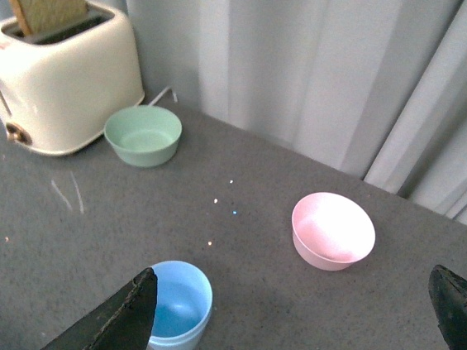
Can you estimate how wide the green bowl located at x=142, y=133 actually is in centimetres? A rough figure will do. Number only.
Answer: 12
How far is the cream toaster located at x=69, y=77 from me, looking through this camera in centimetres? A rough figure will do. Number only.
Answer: 46
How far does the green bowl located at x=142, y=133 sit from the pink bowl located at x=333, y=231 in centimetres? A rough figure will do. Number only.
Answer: 36
